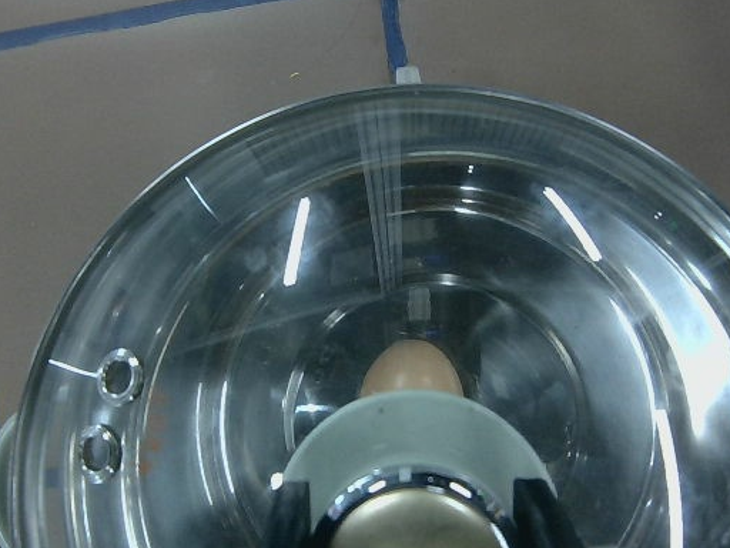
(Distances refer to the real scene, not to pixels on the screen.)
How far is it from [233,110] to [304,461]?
236 mm

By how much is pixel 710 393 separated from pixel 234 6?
288mm

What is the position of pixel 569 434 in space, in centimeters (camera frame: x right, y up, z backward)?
(8.4, -6.6, -27.0)

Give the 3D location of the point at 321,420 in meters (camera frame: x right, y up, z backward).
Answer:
(-0.018, -0.062, -0.280)

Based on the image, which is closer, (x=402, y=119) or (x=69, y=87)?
(x=402, y=119)

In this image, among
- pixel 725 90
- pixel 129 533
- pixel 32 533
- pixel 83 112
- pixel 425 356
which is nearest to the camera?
pixel 32 533

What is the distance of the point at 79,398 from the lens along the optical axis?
20.3 centimetres

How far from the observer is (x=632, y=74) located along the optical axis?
1.068 feet

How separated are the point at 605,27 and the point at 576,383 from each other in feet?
0.596

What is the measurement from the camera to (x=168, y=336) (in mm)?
224

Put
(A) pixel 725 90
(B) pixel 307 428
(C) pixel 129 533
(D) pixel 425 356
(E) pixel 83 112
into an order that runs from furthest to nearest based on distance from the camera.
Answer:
1. (E) pixel 83 112
2. (A) pixel 725 90
3. (B) pixel 307 428
4. (D) pixel 425 356
5. (C) pixel 129 533

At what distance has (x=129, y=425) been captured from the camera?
216 millimetres

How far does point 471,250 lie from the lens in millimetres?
254

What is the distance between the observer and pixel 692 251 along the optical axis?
199 mm

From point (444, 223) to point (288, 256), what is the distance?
5.9 cm

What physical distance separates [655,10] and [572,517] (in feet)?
0.800

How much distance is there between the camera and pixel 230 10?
347 millimetres

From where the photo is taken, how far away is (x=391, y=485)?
0.138 m

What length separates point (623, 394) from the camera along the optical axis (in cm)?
24.3

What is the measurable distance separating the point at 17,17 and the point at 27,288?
14.9cm

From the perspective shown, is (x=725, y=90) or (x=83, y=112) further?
(x=83, y=112)

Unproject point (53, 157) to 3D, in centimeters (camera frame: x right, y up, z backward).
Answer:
(-16.8, 6.3, -35.6)

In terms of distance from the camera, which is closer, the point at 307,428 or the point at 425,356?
the point at 425,356
